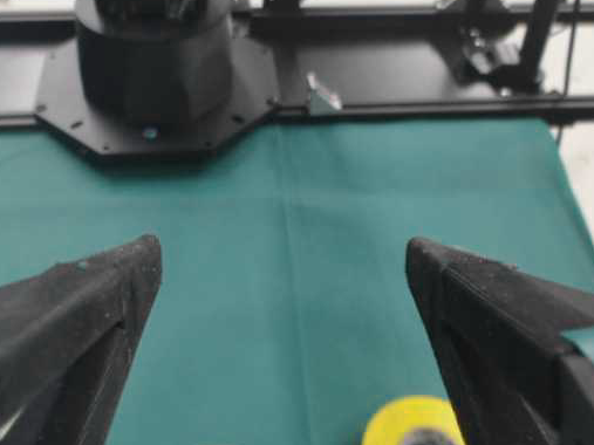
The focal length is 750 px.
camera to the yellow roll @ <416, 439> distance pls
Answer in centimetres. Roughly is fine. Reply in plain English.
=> By my estimate, the yellow roll @ <416, 439> is 43 cm from the camera.
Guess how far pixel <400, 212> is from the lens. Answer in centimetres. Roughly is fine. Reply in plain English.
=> Along the camera's viewing axis, pixel <400, 212> is 58 cm out.
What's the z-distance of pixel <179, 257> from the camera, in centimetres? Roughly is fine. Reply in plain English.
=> In camera coordinates, pixel <179, 257> has a depth of 53 cm.
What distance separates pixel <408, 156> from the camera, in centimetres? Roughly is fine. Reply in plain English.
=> The scene depth at pixel <408, 156> is 63 cm.
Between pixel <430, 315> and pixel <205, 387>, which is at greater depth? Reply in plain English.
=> Between pixel <430, 315> and pixel <205, 387>, the object deeper in the scene is pixel <205, 387>.
